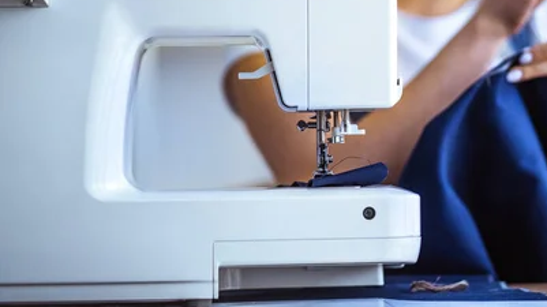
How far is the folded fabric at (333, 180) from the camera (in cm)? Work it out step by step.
Endpoints: (291, 186), (387, 167)
True size ≈ 7.6 cm
Size in the image = √((387 - 291)² + (186 - 167)²) = 98 px
Focal length ≈ 1780 px
Depth = focal length · true size / size in the image = 1780 · 7.6 / 98 = 138.0 cm
